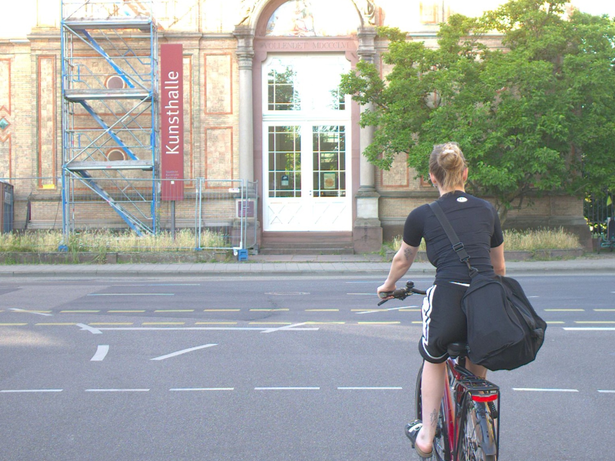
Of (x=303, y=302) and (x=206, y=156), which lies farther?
(x=206, y=156)

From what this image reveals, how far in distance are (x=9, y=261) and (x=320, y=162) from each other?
988 centimetres

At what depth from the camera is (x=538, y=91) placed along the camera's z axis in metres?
35.5

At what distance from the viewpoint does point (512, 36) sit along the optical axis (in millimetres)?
40566

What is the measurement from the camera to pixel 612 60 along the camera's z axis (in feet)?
128

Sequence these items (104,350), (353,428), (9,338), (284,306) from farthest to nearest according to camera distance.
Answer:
(284,306)
(9,338)
(104,350)
(353,428)

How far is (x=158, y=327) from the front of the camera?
17641mm

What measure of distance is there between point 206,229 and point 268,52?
18.0ft

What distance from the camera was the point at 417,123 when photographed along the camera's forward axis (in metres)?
37.5

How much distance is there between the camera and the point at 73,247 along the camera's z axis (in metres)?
36.6

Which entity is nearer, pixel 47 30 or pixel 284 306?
pixel 284 306

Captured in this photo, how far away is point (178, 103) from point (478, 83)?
8.12 meters

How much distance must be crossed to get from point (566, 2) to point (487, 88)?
120 inches

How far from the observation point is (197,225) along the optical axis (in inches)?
1604

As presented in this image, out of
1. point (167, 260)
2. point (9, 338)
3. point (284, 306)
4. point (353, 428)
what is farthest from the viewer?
point (167, 260)

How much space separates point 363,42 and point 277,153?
13.6ft

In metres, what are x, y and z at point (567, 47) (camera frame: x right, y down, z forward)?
(7.21, -5.05, 38.22)

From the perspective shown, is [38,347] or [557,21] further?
[557,21]

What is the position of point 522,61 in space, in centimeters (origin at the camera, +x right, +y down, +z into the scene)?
(575, -449, 3683)

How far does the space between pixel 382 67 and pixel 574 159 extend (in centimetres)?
731

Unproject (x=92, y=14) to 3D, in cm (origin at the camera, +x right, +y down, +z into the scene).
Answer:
(-635, -635, 4085)

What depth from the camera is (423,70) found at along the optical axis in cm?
3670

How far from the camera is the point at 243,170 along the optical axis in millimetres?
40870
